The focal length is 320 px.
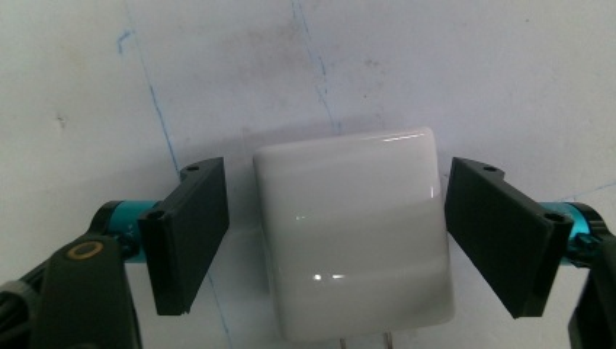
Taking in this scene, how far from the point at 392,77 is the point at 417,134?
0.031m

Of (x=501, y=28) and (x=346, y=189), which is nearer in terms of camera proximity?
(x=346, y=189)

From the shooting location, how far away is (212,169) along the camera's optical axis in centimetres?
8.3

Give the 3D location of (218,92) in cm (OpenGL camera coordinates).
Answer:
(-2.9, 2.7, -10.3)

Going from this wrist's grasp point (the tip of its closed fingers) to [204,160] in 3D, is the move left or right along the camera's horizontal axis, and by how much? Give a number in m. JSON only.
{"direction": "left", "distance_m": 0.043}

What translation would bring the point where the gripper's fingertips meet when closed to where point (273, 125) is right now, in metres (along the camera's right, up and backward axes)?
(-0.021, 0.023, 0.010)

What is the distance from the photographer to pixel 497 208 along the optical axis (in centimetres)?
7.2

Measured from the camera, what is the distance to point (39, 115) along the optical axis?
0.338ft

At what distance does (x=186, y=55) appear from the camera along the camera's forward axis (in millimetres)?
103

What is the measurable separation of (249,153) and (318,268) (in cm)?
4.4

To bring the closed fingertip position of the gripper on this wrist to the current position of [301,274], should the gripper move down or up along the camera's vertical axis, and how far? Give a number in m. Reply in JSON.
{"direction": "down", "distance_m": 0.018}

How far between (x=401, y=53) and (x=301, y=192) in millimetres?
60

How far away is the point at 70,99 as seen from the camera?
0.103 m

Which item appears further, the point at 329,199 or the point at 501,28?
the point at 501,28

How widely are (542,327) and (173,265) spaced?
0.380 ft

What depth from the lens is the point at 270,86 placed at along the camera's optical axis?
103mm

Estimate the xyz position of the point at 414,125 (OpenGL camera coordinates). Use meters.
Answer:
(0.035, 0.016, -0.103)

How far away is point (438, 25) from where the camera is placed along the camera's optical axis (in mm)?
104

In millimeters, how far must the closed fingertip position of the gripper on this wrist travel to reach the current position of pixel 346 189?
33

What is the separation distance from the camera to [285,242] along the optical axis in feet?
0.265

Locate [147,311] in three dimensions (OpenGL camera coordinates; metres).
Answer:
(-0.052, -0.044, -0.101)

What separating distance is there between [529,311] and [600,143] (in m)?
0.074

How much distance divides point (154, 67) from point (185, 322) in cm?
8.4

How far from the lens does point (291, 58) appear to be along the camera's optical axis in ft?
0.339

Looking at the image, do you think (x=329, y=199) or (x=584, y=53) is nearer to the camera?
(x=329, y=199)
